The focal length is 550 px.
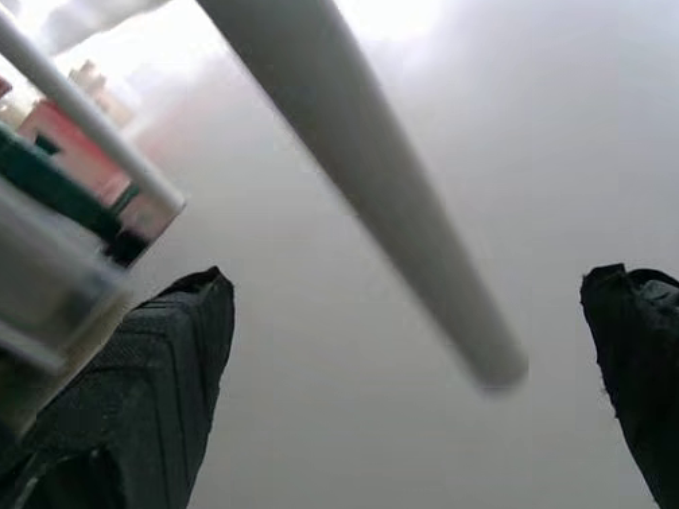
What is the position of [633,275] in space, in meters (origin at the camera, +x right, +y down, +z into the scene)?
(0.050, 0.004, 0.091)

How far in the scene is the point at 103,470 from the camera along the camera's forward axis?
62 millimetres

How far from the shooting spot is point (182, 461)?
0.264 ft

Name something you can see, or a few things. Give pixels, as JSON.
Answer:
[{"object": "high leg", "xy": [332, 143]}]

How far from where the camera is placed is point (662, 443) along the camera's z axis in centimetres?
8.1

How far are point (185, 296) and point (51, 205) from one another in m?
0.84

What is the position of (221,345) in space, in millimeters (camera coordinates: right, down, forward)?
(-22, 17, 101)

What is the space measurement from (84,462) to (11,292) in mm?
882

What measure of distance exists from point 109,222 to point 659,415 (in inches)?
34.99

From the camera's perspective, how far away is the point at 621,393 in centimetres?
9.1

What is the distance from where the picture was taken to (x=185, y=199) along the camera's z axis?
0.87 m

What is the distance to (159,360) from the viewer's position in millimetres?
74

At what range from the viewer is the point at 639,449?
88mm

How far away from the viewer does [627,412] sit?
0.296 feet
